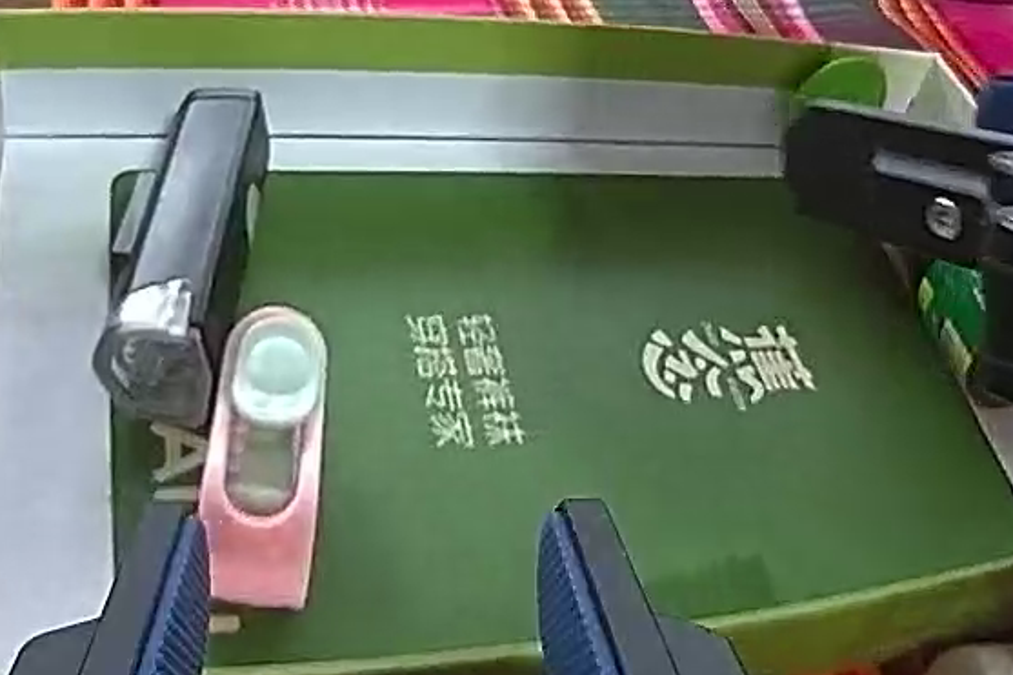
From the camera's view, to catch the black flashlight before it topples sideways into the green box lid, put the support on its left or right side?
right
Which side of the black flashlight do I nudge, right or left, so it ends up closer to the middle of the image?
left
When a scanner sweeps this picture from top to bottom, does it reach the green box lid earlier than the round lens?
yes
